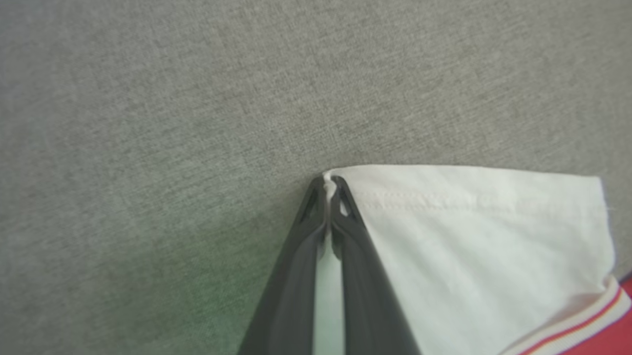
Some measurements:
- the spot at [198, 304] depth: 7.8 cm
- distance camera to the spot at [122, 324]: 7.6 cm
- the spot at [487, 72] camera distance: 7.9 cm
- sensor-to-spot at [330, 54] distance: 7.4 cm
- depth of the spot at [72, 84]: 6.9 cm
